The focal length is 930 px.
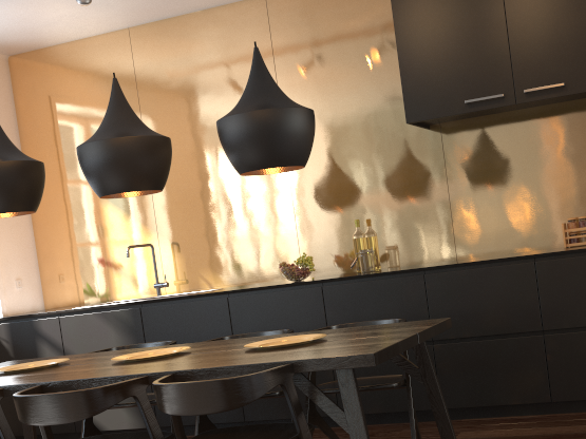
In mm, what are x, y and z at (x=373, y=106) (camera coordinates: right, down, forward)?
(521, -729, 6082)

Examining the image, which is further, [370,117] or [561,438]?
[370,117]

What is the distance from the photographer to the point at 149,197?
6.77m

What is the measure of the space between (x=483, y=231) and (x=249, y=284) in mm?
1673

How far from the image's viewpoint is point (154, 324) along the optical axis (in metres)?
5.95

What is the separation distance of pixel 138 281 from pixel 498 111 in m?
2.85

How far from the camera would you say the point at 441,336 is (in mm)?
5197

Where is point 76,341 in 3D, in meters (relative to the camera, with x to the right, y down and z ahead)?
(-1.41, 0.80, 6.20)

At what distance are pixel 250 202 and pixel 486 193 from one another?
5.35 feet

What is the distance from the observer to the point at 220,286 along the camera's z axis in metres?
6.56

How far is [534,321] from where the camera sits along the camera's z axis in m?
4.98

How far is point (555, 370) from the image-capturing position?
16.2 feet

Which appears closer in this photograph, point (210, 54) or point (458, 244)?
point (458, 244)

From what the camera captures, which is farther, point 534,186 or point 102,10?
point 102,10

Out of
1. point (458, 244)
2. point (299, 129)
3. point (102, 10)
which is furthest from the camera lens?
point (102, 10)

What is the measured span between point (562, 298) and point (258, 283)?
7.44ft

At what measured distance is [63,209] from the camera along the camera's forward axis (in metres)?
7.07

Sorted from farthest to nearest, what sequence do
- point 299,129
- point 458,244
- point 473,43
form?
point 458,244 > point 473,43 > point 299,129

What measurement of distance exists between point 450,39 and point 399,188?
1060 mm

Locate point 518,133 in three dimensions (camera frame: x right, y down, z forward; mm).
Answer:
(1385, -528, 5701)

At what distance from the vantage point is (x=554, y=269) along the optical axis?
494cm

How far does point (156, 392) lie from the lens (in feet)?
10.6

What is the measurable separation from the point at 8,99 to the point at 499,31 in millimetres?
3770
